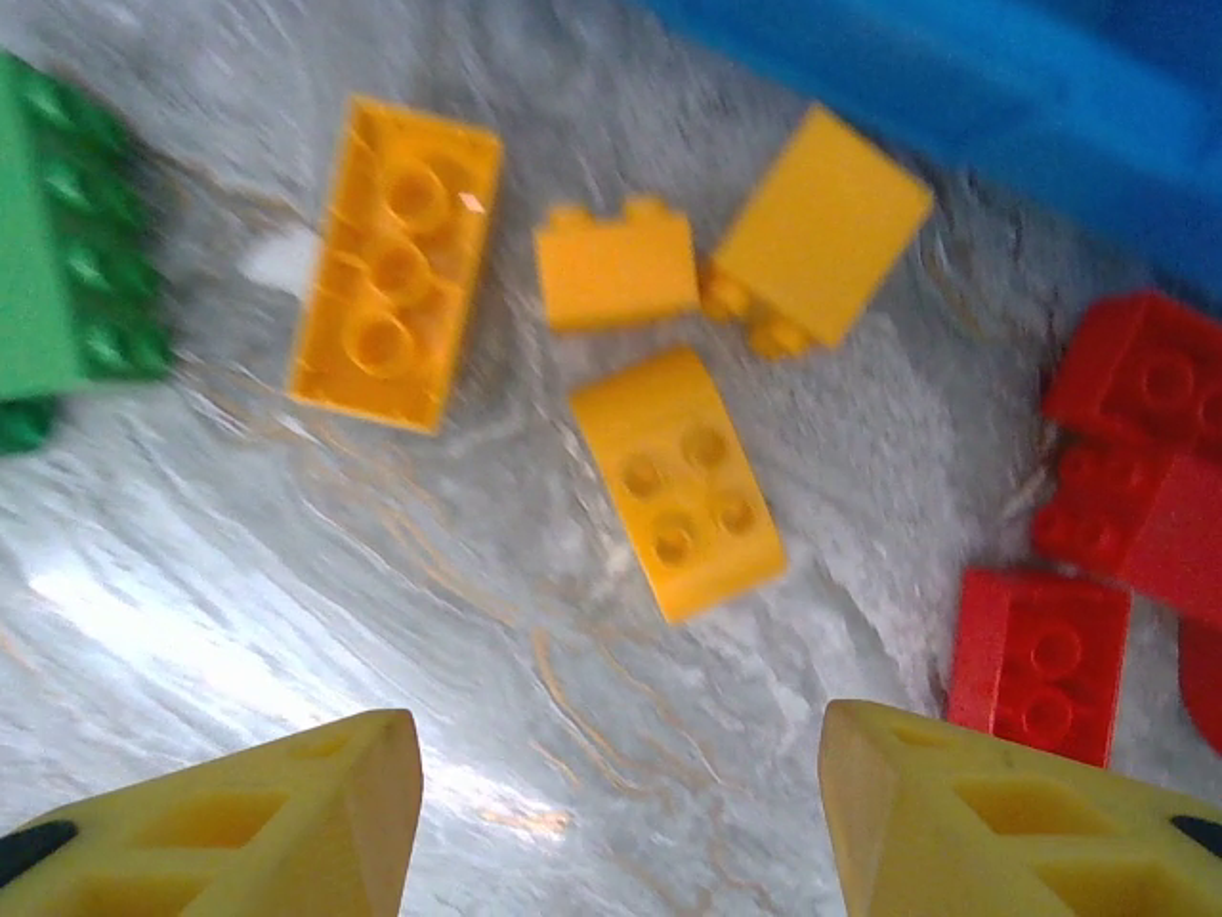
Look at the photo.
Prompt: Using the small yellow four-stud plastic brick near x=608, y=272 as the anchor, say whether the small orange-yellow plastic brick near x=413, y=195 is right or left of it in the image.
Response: Left.

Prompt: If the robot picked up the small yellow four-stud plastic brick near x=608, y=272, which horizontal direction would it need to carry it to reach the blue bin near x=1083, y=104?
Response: Right.

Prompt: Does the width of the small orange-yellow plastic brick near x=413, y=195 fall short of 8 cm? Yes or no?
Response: Yes.

